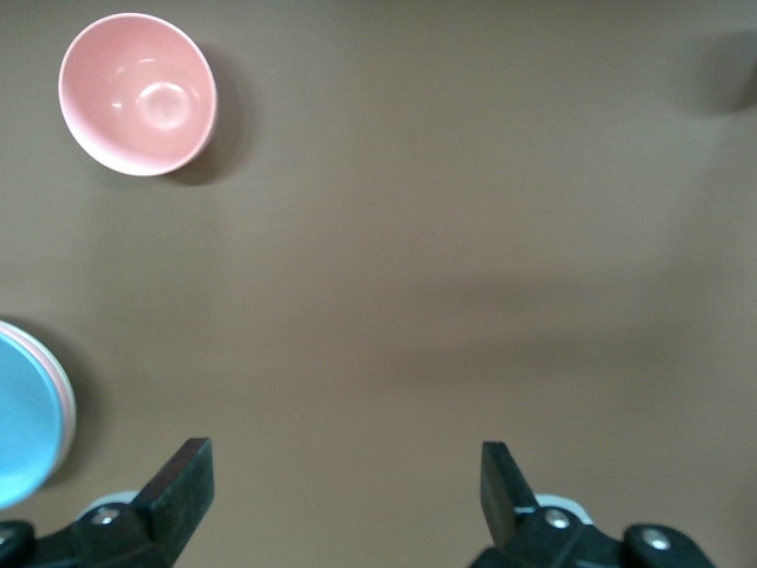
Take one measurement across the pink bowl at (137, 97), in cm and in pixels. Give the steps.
True span ≈ 13.8 cm
Edges: (63, 115), (211, 73)
Span in pixels = √((211 - 63)² + (115 - 73)²) = 154 px
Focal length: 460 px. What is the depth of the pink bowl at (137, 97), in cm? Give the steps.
Depth = focal length · true span / span in pixels = 460 · 13.8 / 154 = 41.2 cm
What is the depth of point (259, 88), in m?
0.456
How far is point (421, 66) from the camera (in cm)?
45.7
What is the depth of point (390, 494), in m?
0.524
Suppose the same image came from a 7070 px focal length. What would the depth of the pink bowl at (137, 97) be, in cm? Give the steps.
Depth = focal length · true span / span in pixels = 7070 · 13.8 / 154 = 633.5 cm
